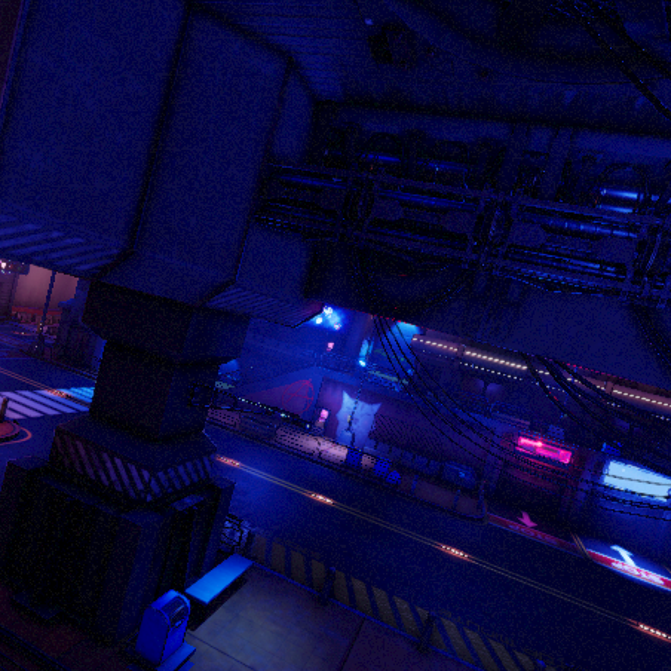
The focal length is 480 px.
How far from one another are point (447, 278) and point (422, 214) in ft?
12.5

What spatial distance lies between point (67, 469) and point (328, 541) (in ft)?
34.0

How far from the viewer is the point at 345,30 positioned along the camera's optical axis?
8422mm

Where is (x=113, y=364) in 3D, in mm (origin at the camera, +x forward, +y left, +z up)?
(11319, 5445, -727)

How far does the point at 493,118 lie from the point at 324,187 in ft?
12.3

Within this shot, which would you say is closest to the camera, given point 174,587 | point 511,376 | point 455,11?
point 455,11

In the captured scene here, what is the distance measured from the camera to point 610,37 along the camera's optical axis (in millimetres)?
6087

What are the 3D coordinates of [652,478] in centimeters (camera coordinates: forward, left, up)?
(2789, -1808, -829)

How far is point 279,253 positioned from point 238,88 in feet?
11.7

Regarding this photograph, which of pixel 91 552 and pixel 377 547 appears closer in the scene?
pixel 91 552

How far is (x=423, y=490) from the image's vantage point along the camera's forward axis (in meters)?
27.4

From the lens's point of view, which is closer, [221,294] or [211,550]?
[221,294]

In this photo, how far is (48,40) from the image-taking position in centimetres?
645

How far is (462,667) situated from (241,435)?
19014mm

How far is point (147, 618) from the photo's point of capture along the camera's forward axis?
369 inches

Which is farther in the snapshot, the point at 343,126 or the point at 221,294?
the point at 343,126

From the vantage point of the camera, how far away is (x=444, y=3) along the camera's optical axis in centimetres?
611

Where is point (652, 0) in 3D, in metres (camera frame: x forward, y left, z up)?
(5.03, -3.13, 3.31)

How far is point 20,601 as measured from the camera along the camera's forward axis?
386 inches

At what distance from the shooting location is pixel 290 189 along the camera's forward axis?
972cm

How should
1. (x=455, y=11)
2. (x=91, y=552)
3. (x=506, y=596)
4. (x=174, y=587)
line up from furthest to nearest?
(x=506, y=596) → (x=174, y=587) → (x=91, y=552) → (x=455, y=11)

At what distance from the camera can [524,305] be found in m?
11.9

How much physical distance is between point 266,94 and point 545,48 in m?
5.28
